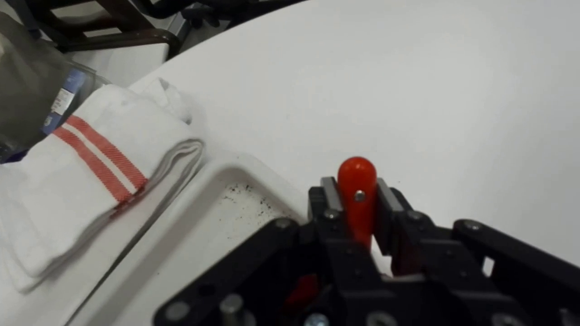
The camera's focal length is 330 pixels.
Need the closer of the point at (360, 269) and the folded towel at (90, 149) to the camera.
The point at (360, 269).
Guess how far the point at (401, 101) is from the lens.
Approximately 10.3 inches.
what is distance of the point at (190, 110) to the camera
Approximately 12.5 inches.
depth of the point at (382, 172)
Approximately 9.7 inches.
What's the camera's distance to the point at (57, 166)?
Approximately 10.3 inches.
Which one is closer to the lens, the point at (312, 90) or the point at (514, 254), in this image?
The point at (514, 254).
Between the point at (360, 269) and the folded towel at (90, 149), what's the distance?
Approximately 9.7 inches.
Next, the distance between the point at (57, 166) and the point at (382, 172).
Approximately 9.9 inches.
